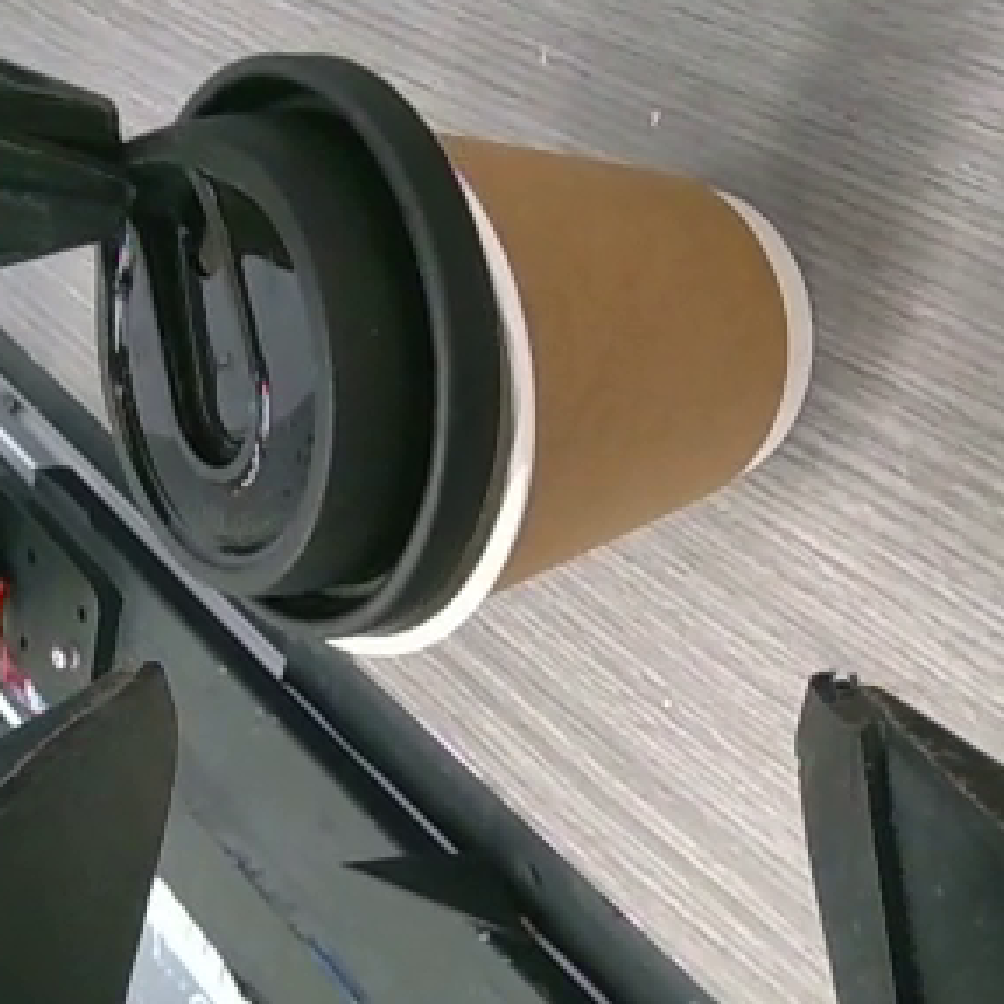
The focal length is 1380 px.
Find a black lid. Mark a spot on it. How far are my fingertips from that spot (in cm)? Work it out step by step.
Where the fingertips would meet: at (486, 706), depth ≈ 14.9 cm
Black lid: at (292, 295), depth ≈ 18.3 cm
Forward = object depth - fingertip depth = 18.3 - 14.9 = 3.4 cm
Right of the fingertips ≈ -2.7 cm
Down from the fingertips ≈ -5.1 cm
Distance = √(forward² + right² + down²) = √(3.4² + (-2.7)² + (-5.1)²) = 6.7 cm
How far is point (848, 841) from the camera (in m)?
0.14
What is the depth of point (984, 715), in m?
0.25
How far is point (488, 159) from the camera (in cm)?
20.5
